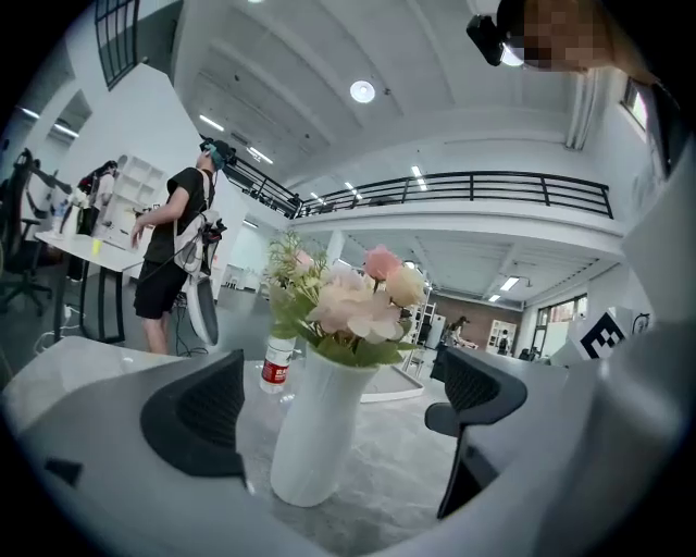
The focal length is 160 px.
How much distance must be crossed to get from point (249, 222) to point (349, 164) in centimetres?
380.4

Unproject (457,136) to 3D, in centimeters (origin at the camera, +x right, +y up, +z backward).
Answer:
(248.7, 315.0, -267.3)

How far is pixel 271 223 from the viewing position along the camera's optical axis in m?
4.96

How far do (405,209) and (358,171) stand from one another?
3.74 metres

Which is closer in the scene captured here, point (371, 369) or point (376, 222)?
point (371, 369)

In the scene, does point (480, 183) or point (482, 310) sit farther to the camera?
point (482, 310)

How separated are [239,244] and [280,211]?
1.76m

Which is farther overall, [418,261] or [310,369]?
[418,261]

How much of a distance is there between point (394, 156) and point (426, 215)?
2823mm

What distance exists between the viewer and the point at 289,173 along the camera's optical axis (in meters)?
7.03

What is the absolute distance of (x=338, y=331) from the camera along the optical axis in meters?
0.13

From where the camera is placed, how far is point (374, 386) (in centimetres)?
49.7

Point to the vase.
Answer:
(315, 434)

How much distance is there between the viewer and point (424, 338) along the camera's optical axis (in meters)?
6.29

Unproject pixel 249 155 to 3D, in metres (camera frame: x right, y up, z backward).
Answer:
(-4.468, 5.394, -5.799)

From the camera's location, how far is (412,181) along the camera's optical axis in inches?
132.45

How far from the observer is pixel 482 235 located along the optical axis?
203.9cm

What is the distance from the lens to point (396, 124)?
3654 millimetres
